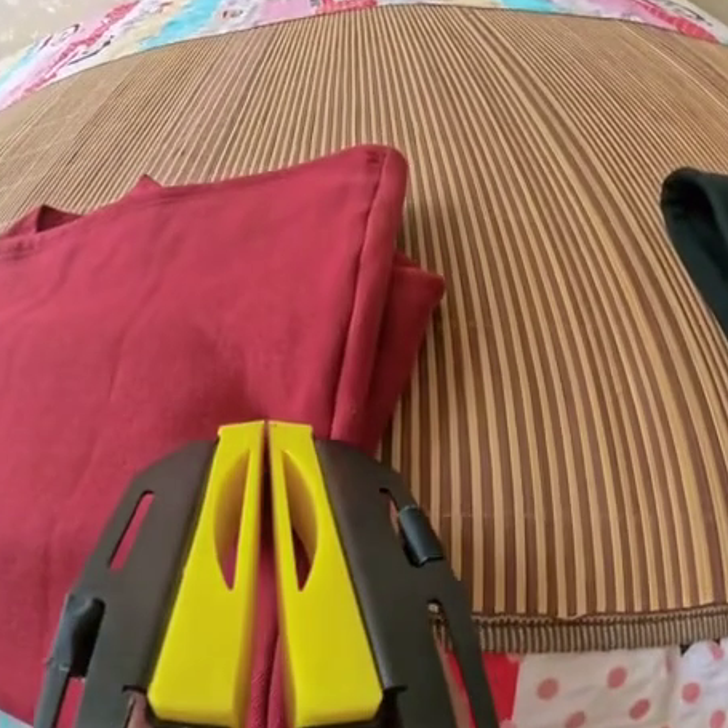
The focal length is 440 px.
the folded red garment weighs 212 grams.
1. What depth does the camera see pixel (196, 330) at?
I'd say 9.8 inches.
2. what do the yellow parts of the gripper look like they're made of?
they look like they're made of plastic.
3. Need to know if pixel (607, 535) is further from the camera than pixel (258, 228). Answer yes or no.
no
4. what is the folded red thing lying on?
a brown striped mat
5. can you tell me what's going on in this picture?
a gripper with yellow and black fingers is held over a folded red garment on a brown striped mat, with part of a dark garment at the right edge and patterned fabric around the mat.
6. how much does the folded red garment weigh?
it weighs 212 grams.
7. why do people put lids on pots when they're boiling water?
a lid keeps the heat in so the water boils faster.
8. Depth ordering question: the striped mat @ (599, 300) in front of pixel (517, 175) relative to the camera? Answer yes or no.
yes
